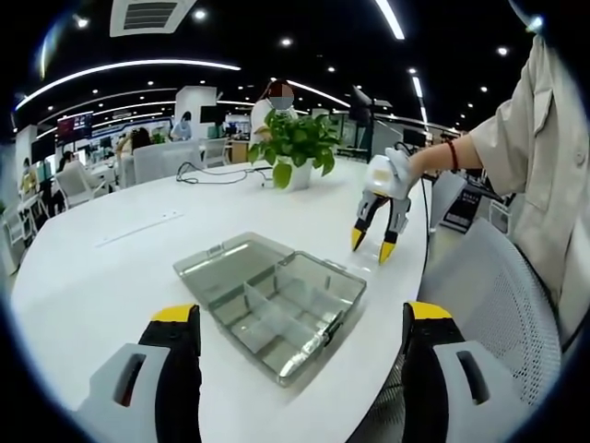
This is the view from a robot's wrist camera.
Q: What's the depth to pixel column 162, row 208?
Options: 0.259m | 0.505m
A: 0.505m
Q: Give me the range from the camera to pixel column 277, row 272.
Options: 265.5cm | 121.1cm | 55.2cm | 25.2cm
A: 25.2cm
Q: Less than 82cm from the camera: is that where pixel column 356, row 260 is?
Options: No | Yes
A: Yes
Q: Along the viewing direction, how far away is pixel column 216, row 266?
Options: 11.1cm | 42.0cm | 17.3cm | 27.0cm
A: 27.0cm
